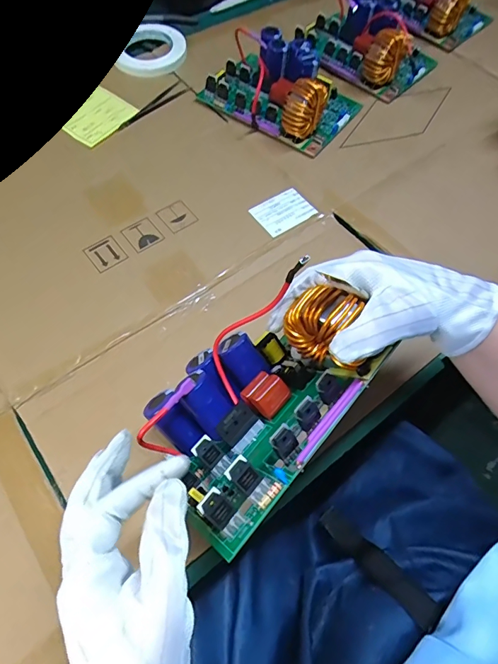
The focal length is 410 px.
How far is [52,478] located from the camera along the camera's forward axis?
350mm

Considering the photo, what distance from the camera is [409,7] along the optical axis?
0.66 metres

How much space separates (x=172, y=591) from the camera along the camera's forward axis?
20.7cm

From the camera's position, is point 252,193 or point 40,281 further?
point 252,193

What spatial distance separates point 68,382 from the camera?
388 mm

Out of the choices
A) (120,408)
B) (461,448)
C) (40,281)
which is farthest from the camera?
(461,448)

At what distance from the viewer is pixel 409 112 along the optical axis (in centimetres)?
57.3

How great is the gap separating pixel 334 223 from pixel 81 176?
31.4 cm

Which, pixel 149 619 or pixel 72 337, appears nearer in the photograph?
pixel 149 619

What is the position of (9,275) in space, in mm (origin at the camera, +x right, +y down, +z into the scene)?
(-254, -60, 439)

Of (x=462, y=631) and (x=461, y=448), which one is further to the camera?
(x=461, y=448)

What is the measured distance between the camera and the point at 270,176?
0.52 meters

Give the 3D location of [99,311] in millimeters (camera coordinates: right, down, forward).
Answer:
(-152, -21, 421)

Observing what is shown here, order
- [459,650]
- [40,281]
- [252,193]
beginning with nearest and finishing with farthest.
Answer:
1. [459,650]
2. [40,281]
3. [252,193]

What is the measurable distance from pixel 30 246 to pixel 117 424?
0.760ft

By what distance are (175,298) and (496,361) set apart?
297mm

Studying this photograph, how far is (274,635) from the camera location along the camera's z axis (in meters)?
0.36

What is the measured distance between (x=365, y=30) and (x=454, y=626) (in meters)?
0.73

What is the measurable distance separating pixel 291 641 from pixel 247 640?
44 millimetres

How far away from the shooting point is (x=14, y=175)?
50.1 cm

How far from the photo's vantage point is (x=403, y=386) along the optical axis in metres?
0.39

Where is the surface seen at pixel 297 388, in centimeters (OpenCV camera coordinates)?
(3.8, 4.4, 32.1)

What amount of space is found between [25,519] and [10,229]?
31.5cm
